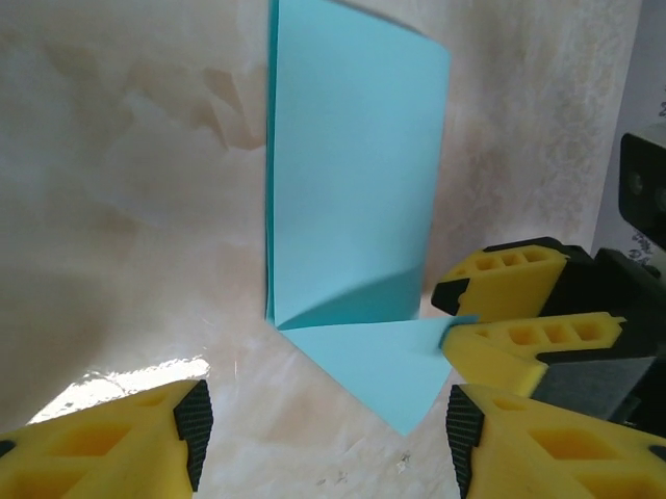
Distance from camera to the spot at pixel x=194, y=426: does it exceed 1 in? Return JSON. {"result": true}
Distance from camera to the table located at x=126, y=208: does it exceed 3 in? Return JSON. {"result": true}
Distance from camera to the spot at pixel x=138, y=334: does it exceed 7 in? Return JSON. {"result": false}
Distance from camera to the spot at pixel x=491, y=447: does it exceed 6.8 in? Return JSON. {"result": false}
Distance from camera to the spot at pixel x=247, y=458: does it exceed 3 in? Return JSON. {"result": true}
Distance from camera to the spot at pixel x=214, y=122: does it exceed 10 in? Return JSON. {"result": false}
